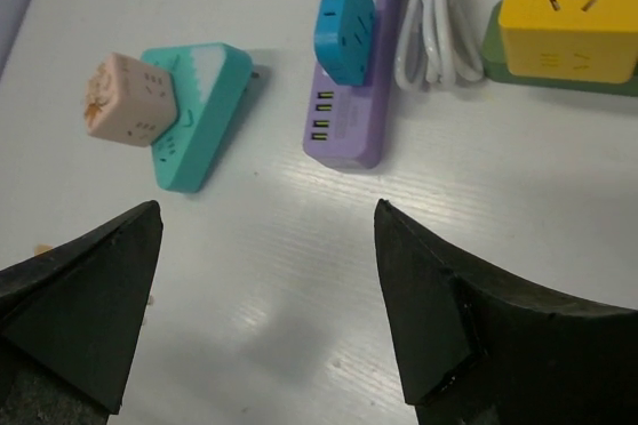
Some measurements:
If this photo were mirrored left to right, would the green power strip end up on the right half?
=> No
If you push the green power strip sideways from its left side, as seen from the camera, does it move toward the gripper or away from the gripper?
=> Away from the gripper
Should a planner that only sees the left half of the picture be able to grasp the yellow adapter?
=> No
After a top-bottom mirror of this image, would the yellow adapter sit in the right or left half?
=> Right
